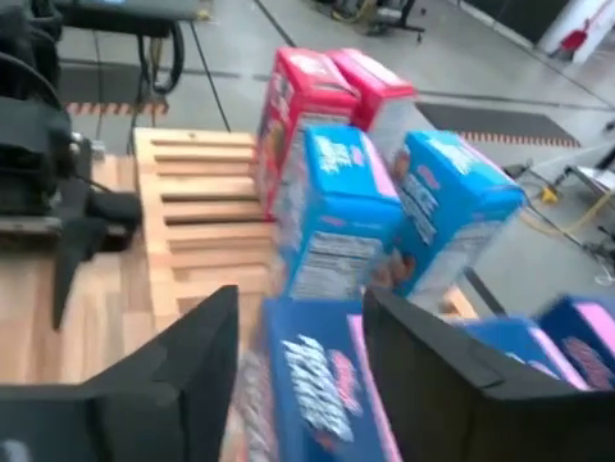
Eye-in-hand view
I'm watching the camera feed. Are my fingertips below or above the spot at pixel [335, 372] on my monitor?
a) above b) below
a) above
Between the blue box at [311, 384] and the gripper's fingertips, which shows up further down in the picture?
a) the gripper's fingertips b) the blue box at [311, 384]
b) the blue box at [311, 384]
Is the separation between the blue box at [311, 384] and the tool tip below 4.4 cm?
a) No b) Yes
b) Yes
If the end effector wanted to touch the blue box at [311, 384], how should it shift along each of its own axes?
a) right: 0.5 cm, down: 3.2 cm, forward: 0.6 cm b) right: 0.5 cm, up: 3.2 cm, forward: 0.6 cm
a) right: 0.5 cm, down: 3.2 cm, forward: 0.6 cm
